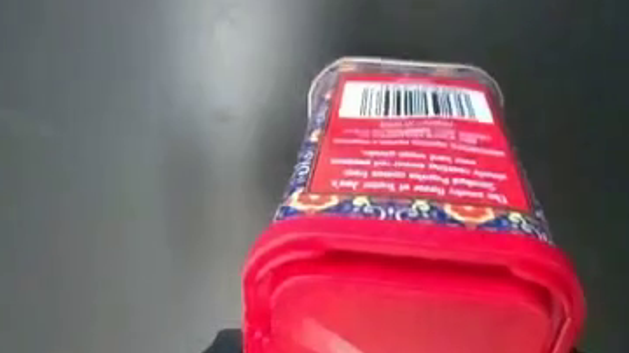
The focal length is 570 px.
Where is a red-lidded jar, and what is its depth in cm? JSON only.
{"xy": [416, 304], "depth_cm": 7.5}
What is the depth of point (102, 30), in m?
0.156
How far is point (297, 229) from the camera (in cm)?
7.5
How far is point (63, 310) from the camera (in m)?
0.185
